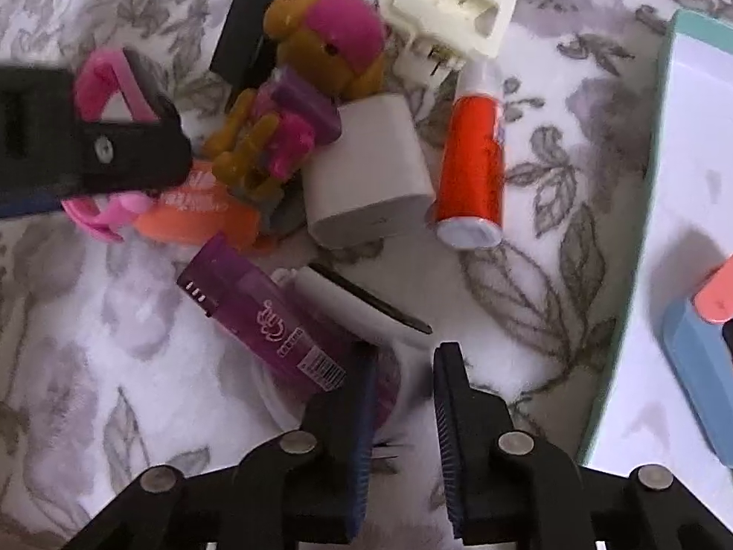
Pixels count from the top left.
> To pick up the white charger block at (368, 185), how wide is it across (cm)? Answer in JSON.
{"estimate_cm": 3.9}
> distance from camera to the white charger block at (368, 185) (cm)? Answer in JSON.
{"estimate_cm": 14.0}
